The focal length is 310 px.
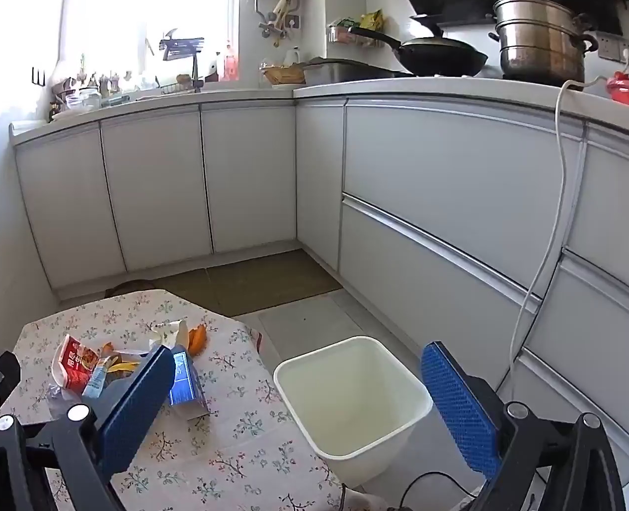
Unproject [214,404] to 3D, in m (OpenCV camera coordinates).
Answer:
(-0.161, 0.245, 0.441)

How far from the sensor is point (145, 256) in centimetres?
116.8

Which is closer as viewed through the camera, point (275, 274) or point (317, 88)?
point (317, 88)

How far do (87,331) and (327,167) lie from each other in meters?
0.925

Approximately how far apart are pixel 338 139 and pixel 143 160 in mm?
737

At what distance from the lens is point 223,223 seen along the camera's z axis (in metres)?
1.278

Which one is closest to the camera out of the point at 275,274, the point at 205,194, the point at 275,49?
the point at 205,194

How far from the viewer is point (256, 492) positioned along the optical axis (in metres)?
0.310

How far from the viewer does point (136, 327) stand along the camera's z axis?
0.588 m

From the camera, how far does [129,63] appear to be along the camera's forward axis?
1236 mm

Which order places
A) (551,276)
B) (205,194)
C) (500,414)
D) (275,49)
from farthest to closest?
(275,49) → (205,194) → (551,276) → (500,414)

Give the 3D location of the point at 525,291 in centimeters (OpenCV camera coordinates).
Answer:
(40.3, 6.6, 48.1)

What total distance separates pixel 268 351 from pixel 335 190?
0.591 m

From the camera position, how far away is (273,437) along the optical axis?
0.394 meters

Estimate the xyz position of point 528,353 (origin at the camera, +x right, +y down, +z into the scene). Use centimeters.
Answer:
(43.2, 19.1, 47.9)

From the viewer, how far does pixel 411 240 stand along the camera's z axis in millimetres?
769

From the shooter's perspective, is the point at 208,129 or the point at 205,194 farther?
the point at 205,194

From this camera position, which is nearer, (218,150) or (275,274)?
(218,150)

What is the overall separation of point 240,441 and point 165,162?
1040 mm

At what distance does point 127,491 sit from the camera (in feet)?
0.882

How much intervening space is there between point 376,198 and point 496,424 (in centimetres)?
84.6

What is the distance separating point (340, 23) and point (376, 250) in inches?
47.09

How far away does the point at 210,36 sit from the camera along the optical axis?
1.377 m
